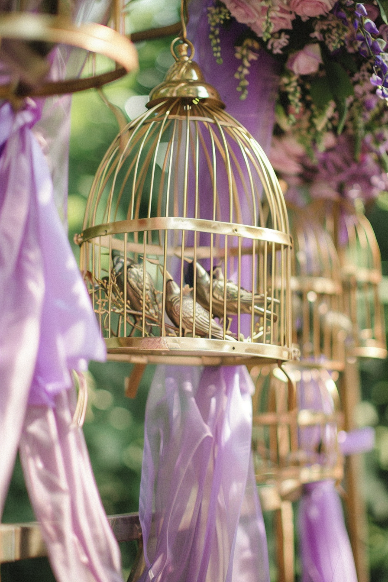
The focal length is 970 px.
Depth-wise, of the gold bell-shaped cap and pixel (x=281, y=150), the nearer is the gold bell-shaped cap.
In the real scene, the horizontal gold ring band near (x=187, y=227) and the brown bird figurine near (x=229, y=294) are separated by 9.5 cm, point to point.
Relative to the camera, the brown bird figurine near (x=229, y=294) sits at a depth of 99.5 cm.
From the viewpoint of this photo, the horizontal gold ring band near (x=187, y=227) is 94.0 cm away.
